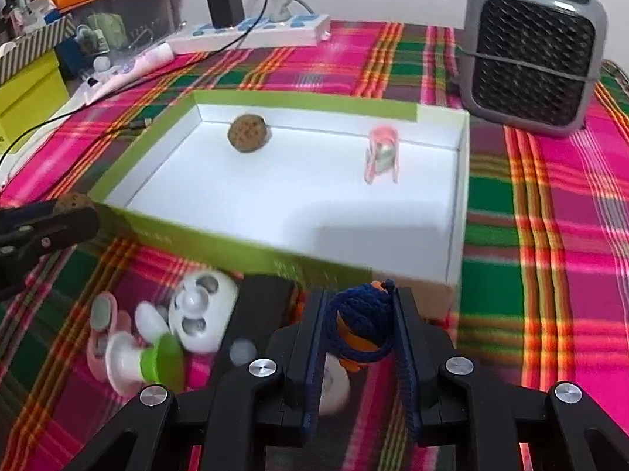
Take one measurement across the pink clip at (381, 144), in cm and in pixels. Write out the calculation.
Actual size ≈ 3.5 cm
Edges: (381, 126), (381, 174)
Size in the image = 174 - 126 = 48 px
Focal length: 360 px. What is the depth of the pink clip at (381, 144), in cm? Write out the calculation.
Distance = focal length · actual size / size in the image = 360 · 3.5 / 48 = 26.2 cm
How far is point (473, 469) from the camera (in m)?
0.05
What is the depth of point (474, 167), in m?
0.26
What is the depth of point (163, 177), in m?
0.26
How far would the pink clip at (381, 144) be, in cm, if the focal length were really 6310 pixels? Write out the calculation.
Distance = focal length · actual size / size in the image = 6310 · 3.5 / 48 = 460.1 cm
